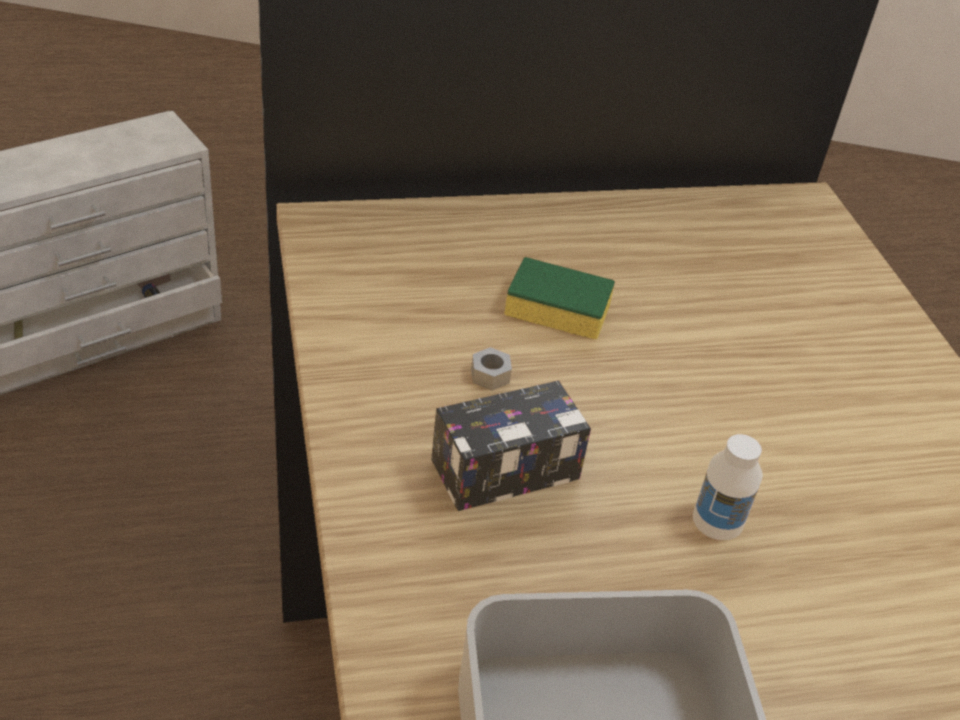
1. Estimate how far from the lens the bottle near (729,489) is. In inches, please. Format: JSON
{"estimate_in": 39.2}
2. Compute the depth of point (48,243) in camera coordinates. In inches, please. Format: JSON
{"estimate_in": 86.2}
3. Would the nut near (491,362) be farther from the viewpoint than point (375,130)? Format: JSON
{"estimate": false}
